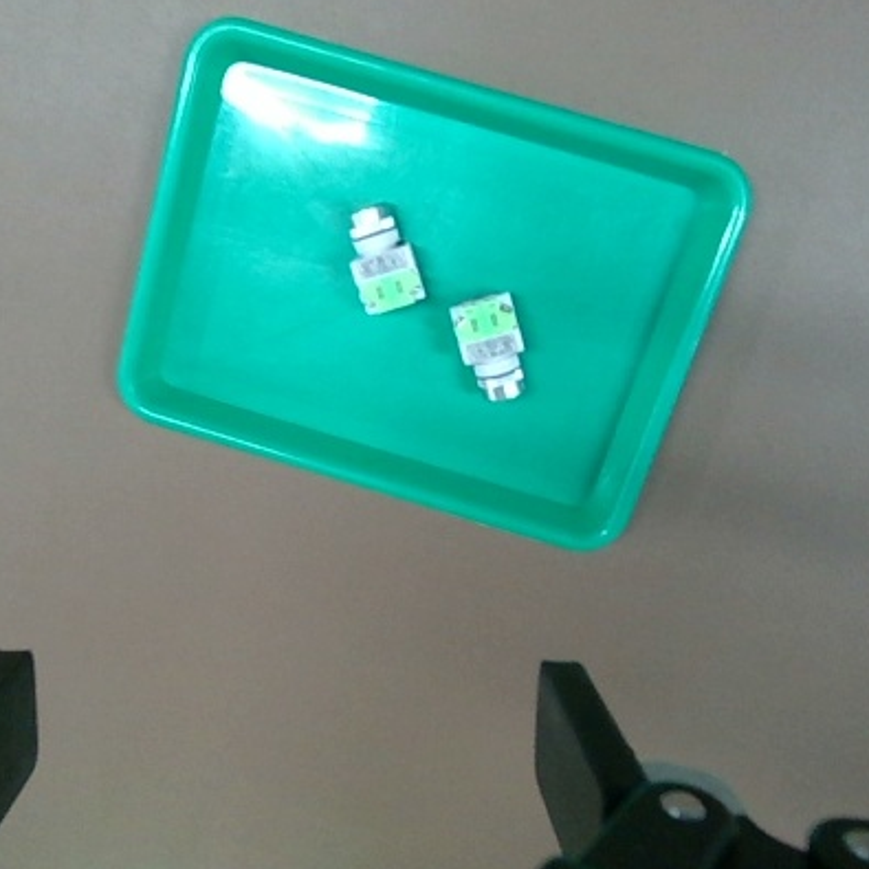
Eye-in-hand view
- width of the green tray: 33.8 cm
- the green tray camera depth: 51.9 cm
